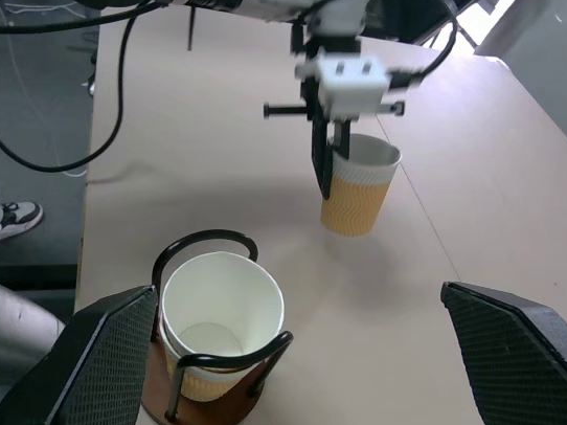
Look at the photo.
Prompt: If the photo is flipped horizontally, on which side of the cup at x=363, y=175 would the black-and-white sneaker at x=22, y=217 appear: left or right?
A. right
B. left
Response: A. right

Prompt: If you scanned the image starting at its left edge, which would you reach last, the black-and-white sneaker at x=22, y=217 or the cup at x=363, y=175?
A. the cup
B. the black-and-white sneaker
Response: A. the cup

Prompt: Does the cup at x=363, y=175 fail to be nearer the camera than the black-and-white sneaker at x=22, y=217?
A. yes
B. no
Response: B. no

Prompt: Sorting objects by depth in ascending order, with depth measured from the camera, which comes last, the black-and-white sneaker at x=22, y=217 or the cup at x=363, y=175?
A. the black-and-white sneaker
B. the cup
Response: A. the black-and-white sneaker

